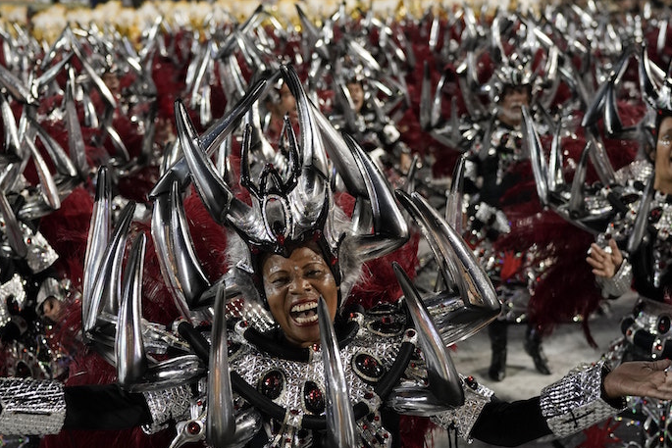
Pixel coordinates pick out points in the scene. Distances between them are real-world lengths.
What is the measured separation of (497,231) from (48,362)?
2639 mm

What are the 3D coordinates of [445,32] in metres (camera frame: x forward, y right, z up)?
(15.16, 1.60, 2.78)

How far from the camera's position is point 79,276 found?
3.96 metres

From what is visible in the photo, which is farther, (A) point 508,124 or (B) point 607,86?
(A) point 508,124

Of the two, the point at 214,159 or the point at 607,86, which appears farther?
the point at 607,86

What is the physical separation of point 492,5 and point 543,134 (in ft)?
45.6

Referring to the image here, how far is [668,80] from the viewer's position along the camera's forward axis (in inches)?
147

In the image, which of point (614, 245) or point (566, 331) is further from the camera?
point (566, 331)

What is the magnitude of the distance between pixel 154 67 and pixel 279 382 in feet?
29.2

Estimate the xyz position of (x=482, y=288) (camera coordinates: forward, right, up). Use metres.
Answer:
(2.14, 0.30, -0.13)

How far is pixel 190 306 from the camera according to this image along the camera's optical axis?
2233 mm

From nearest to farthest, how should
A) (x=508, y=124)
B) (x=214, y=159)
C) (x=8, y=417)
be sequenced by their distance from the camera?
(x=8, y=417), (x=214, y=159), (x=508, y=124)

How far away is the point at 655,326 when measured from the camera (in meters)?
3.64

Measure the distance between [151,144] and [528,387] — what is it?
2406 mm

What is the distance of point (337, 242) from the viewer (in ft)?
7.32

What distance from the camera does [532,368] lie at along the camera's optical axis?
5.83m

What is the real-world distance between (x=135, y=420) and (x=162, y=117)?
6.14 metres

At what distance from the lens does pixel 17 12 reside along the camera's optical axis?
63.5ft

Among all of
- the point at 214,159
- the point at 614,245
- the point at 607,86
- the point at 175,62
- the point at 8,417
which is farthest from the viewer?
the point at 175,62

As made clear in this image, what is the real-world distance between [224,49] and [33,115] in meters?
2.87

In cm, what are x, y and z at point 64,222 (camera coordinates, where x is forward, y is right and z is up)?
(415, -109, 1)

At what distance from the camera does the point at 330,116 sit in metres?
6.75

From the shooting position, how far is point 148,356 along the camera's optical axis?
2297 mm
